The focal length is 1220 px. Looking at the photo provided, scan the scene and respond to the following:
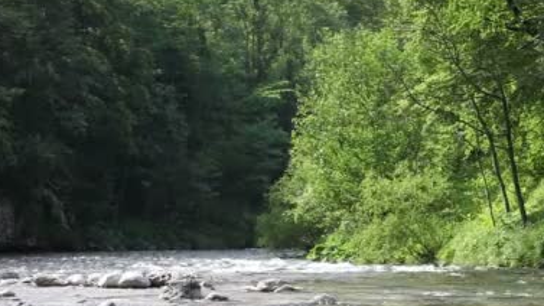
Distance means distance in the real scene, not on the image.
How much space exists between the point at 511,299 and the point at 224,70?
55351mm

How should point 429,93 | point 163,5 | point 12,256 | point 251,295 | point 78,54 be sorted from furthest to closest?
point 163,5
point 78,54
point 12,256
point 429,93
point 251,295

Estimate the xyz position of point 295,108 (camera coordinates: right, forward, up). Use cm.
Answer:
(143, 7583, 273)

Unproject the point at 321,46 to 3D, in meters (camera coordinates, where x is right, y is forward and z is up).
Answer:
(1.80, 44.84, 3.88)

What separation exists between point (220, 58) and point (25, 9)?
21.4m

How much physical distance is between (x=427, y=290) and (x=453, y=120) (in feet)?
51.0

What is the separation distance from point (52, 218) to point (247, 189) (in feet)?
62.7

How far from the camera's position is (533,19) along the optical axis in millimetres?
29143

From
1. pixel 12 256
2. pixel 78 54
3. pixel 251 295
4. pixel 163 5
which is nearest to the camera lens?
pixel 251 295

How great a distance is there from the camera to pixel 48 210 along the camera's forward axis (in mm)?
53835

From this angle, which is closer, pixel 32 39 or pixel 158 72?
pixel 32 39

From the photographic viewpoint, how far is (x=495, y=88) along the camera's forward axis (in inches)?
1200

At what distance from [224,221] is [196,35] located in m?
10.5

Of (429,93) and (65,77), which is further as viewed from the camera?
(65,77)

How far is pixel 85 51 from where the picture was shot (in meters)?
53.2

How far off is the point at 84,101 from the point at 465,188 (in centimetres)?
2380

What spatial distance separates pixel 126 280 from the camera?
728 inches

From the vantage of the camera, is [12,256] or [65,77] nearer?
[12,256]

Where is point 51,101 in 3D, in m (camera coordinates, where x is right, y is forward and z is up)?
(-9.39, 52.05, 2.18)

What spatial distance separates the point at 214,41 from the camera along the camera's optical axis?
72.3m

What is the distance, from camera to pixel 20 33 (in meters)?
48.5

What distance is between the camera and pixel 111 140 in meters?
59.6

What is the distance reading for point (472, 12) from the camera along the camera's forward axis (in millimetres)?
30766
